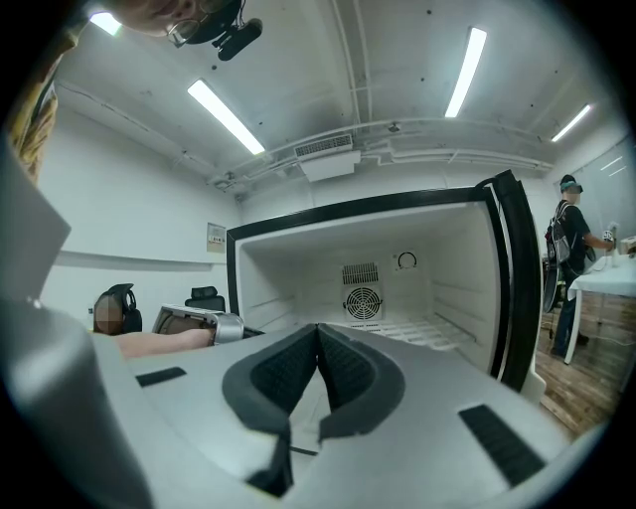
What's farther from the viewpoint: point (208, 157) or point (394, 280)?
point (208, 157)
Can you tell me whether point (377, 117) or point (450, 203) is closer to the camera?
point (450, 203)
Determine the distance from point (345, 212) to point (418, 285).
roughly 27.5 centimeters
ok so point (222, 262) and point (418, 285), which one is further away from the camera in this shot
point (222, 262)
How long would a straight line from point (208, 157) to point (377, 117) be?
roughly 283.4 centimeters
